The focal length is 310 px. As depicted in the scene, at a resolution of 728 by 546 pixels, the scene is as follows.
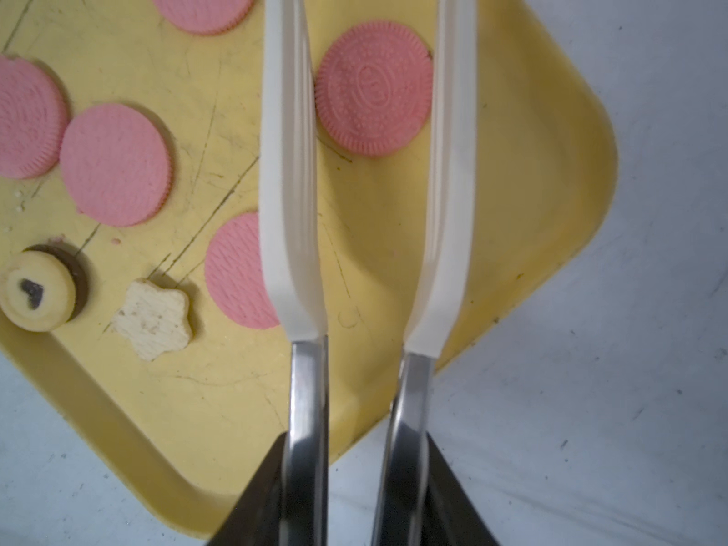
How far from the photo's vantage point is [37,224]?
0.398 ft

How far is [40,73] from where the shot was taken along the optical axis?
0.365 ft

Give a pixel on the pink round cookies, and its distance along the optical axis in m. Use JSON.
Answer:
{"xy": [374, 88], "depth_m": 0.112}

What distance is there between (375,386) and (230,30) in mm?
140

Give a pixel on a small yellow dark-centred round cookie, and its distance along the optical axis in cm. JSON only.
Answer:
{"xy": [38, 290], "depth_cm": 11.6}

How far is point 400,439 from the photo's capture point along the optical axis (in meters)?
0.068

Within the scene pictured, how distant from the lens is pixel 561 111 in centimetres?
11.0

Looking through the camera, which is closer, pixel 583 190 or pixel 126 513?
pixel 583 190

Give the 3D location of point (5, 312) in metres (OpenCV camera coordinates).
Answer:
(-0.144, 0.015, 0.116)

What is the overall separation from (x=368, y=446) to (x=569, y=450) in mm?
85

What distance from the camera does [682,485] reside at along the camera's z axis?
0.437ft

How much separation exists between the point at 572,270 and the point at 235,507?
13.4 centimetres

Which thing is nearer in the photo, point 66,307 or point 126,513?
point 66,307

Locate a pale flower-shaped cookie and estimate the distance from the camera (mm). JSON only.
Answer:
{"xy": [152, 323], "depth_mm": 119}

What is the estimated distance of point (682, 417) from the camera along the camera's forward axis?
0.130 meters

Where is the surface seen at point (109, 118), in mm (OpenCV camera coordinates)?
(-97, -54, 112)

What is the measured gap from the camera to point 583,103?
10.4cm

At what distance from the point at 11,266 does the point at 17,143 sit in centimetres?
4.5

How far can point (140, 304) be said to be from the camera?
117 mm
